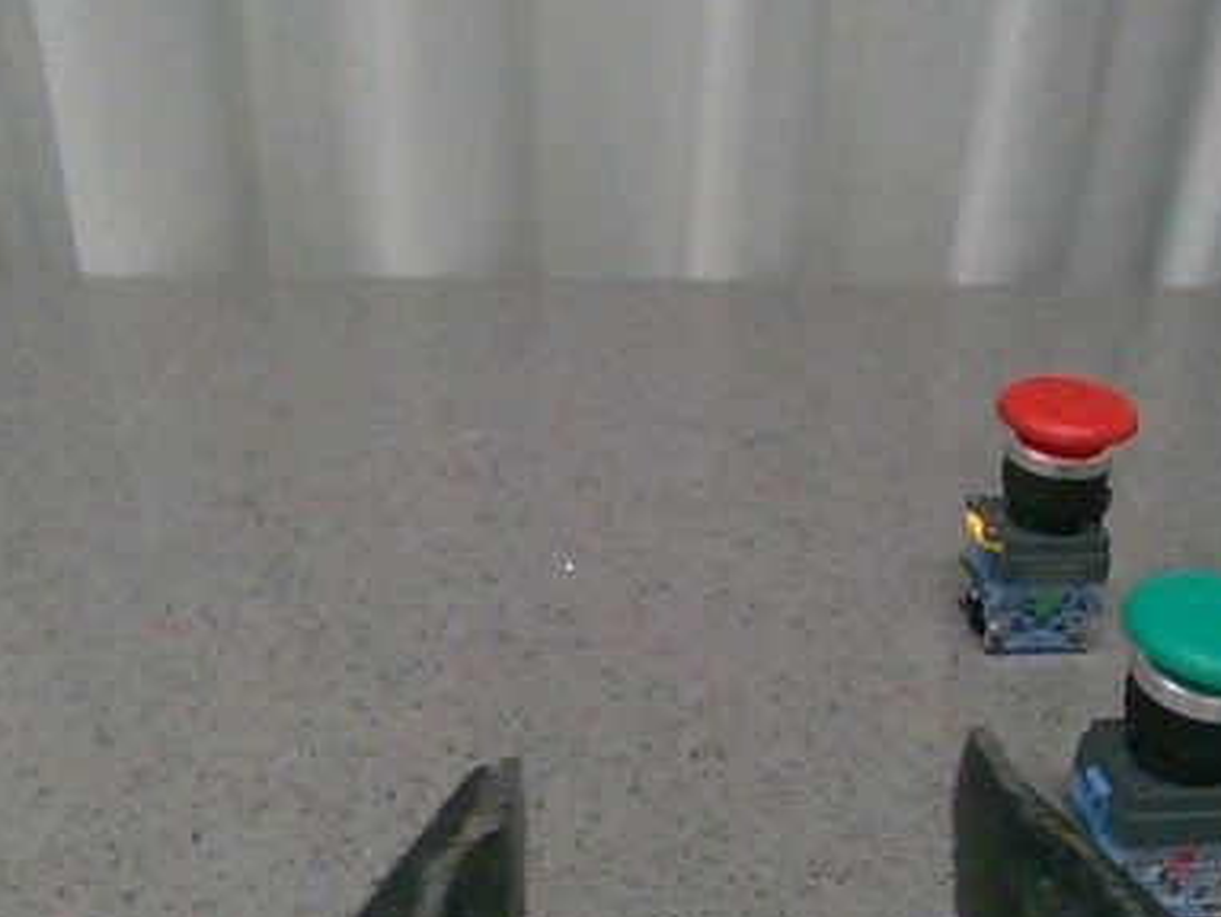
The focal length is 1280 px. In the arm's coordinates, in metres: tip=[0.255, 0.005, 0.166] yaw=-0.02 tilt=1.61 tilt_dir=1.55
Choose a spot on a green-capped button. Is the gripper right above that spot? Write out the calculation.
Green-capped button: at (1216, 631)
Spot straight below the gripper: below the picture
Gap right in the picture: about 0.117 m
Gap up in the picture: about 0.137 m
Picture right, in the arm's axes = (cos(yaw), sin(yaw)) = (cos(-0.02), sin(-0.02)) = (1.000, -0.020)
Picture up, in the arm's axes = (-sin(yaw), cos(yaw)) = (0.020, 1.000)
Move = gap right * picture right + gap up * picture up = 0.117 * (1.000, -0.020) + 0.137 * (0.020, 1.000) = (0.120, 0.135) m
Goal = tip + move = (0.255, 0.005) + (0.120, 0.135) = (0.375, 0.140) m
Distance to move = sqrt(0.120^2 + 0.135^2) = 0.181 m
Lined up (within 0.02 m)? 0.181 >= 0.02, so no
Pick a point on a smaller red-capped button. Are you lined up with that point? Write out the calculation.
Smaller red-capped button: at (1065, 420)
Spot straight below the gripper: below the picture
Gap right in the picture: about 0.117 m
Gap up in the picture: about 0.236 m
Picture right, in the arm's axes = (cos(yaw), sin(yaw)) = (cos(-0.02), sin(-0.02)) = (1.000, -0.020)
Picture up, in the arm's axes = (-sin(yaw), cos(yaw)) = (0.020, 1.000)
Move = gap right * picture right + gap up * picture up = 0.117 * (1.000, -0.020) + 0.236 * (0.020, 1.000) = (0.122, 0.234) m
Goal = tip + move = (0.255, 0.005) + (0.122, 0.234) = (0.377, 0.239) m
Distance to move = sqrt(0.122^2 + 0.234^2) = 0.264 m
Lined up (within 0.02 m)? 0.264 >= 0.02, so no
